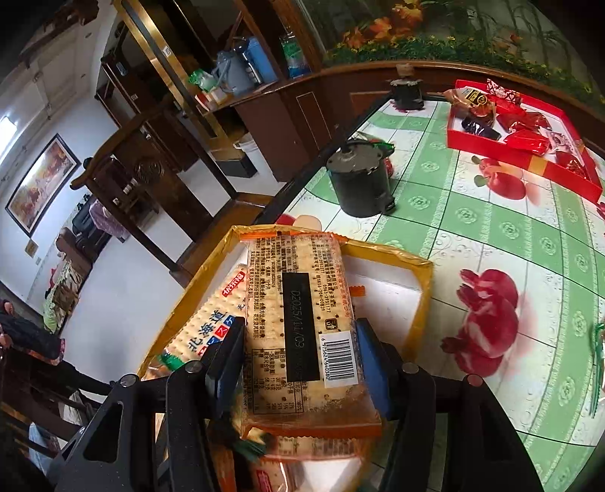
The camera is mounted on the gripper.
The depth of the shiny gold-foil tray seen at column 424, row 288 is 126mm.
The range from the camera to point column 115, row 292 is 2005mm.
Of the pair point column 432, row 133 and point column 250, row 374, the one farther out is point column 432, row 133.
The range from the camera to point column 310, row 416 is 87mm.
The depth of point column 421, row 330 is 114mm.
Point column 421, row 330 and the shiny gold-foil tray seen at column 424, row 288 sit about 27mm from each other.
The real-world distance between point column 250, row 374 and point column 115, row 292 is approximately 2809mm.
